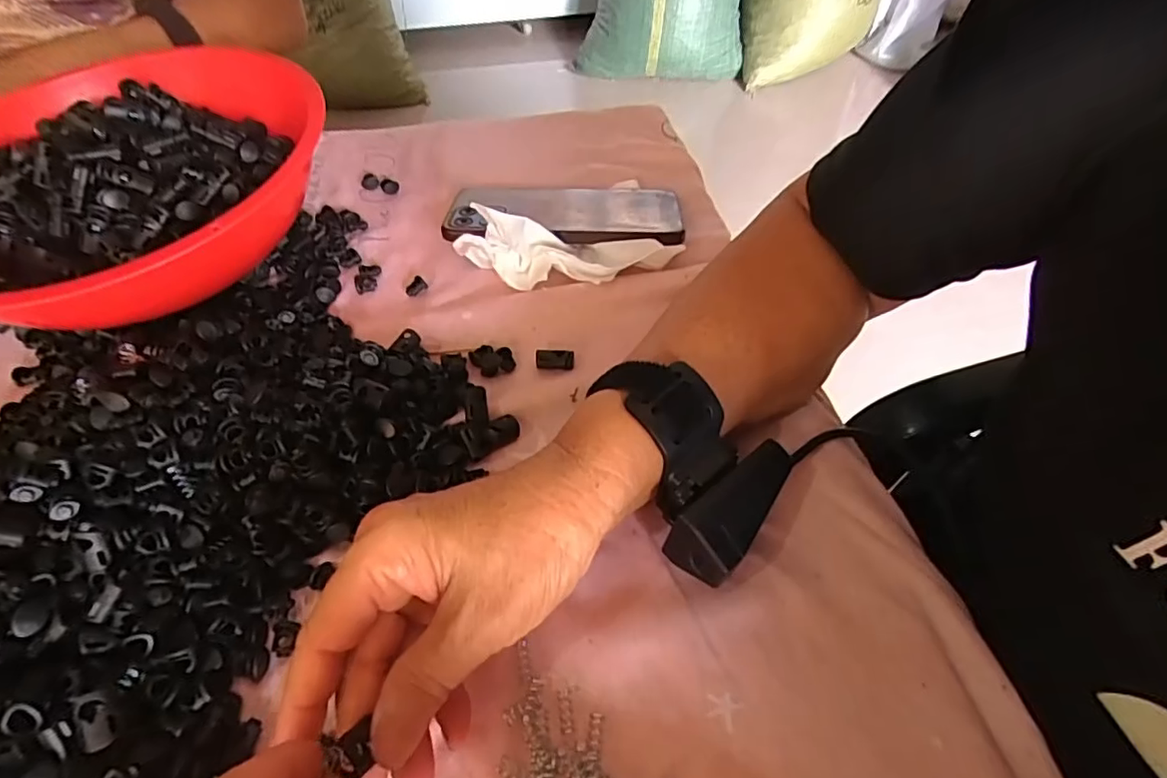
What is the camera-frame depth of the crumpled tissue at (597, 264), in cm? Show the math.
Opposite edges: (473, 208), (683, 251)
Actual size parallel to the image plane ≈ 13.4 cm
Size in pixels = √((683 − 473)² + (251 − 208)²) = 214 px
Focal length ≈ 580 px
Depth = focal length × actual size / size in pixels = 580 × 13.4 / 214 = 36.3 cm
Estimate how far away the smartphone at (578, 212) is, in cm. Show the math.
Opposite edges: (447, 214), (682, 217)
Actual size parallel to the image plane ≈ 16.5 cm
Size in pixels = √((682 − 447)² + (217 − 214)²) = 235 px
Depth = focal length × actual size / size in pixels = 580 × 16.5 / 235 = 40.7 cm
